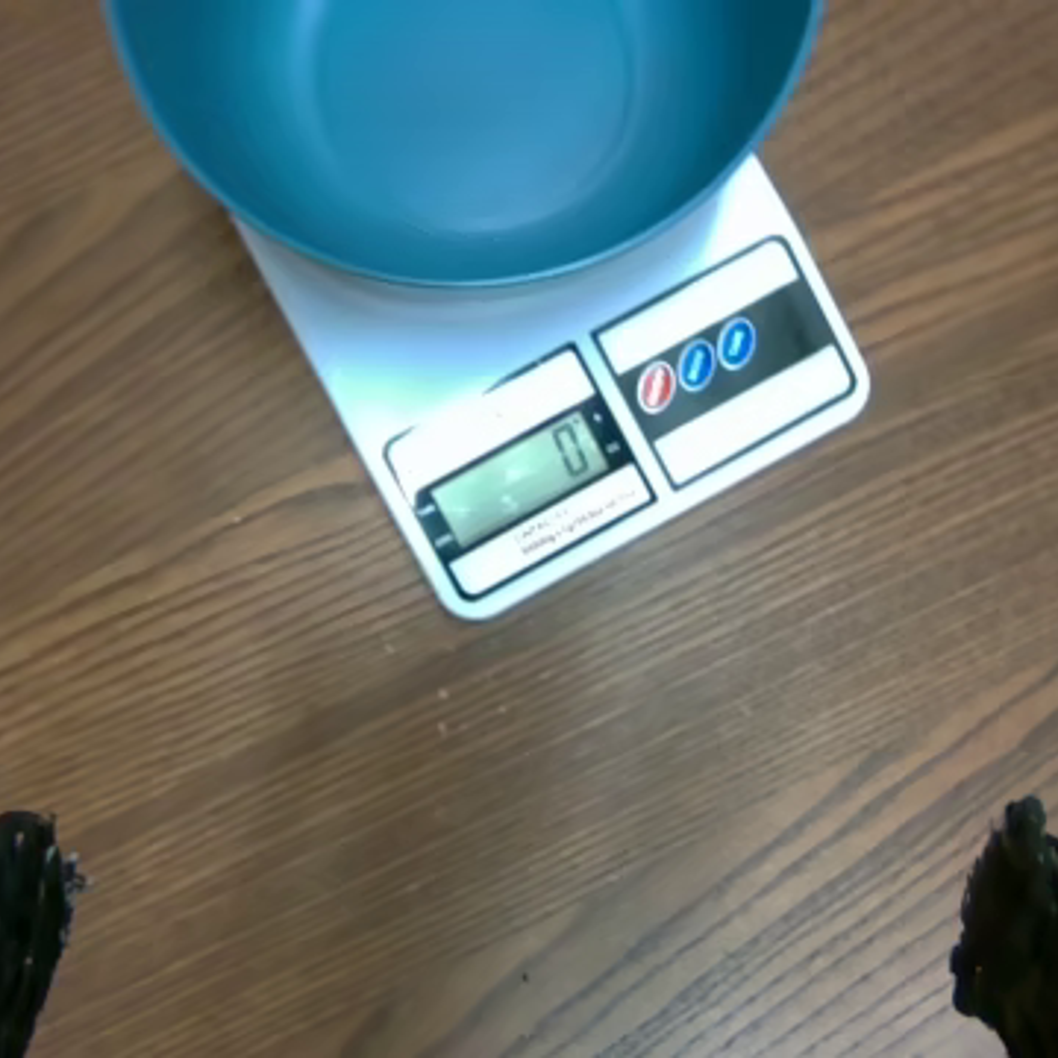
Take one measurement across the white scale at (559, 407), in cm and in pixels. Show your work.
Physical size ~ 15.1 cm
Edge pixels: (350, 432), (781, 202)
Apparent size = sqrt((781 - 350)**2 + (432 - 202)**2) = 489 px
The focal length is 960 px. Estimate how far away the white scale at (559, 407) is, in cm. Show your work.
Depth = focal length * physical size / apparent size = 960 * 15.1 / 489 = 29.6 cm
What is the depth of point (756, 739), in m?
0.31
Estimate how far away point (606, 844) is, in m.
0.31
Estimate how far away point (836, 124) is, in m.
0.32
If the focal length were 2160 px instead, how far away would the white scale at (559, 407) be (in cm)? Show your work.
Depth = focal length * physical size / apparent size = 2160 * 15.1 / 489 = 66.7 cm
